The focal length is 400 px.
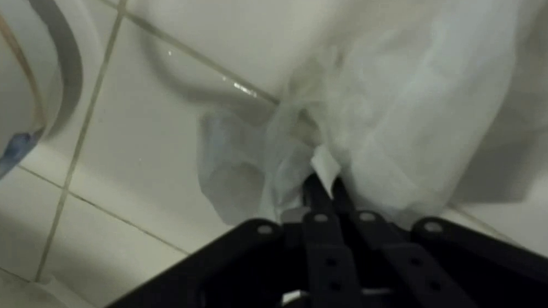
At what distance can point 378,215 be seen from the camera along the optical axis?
13.1 cm

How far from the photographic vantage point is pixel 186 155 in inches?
7.25

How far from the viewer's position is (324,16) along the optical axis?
0.453 feet

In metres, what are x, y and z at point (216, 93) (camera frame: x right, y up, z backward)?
(-0.023, 0.025, -0.162)

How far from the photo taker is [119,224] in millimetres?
221

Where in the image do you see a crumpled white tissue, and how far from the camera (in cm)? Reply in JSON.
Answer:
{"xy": [419, 110], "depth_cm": 13.9}

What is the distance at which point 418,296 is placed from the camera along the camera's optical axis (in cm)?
8.7

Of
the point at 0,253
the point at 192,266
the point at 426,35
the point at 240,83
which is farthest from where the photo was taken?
the point at 0,253

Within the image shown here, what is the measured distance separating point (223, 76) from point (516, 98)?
10.5cm

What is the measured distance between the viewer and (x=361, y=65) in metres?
0.14

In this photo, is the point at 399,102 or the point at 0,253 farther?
the point at 0,253

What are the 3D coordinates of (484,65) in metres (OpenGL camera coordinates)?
(0.067, 0.028, -0.132)

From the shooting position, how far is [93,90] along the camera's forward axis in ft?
0.56

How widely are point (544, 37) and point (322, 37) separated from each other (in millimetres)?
69

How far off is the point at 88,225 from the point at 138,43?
12.4 cm

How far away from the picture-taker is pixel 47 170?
205 mm

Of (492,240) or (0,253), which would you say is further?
(0,253)

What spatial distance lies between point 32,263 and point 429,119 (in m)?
0.26
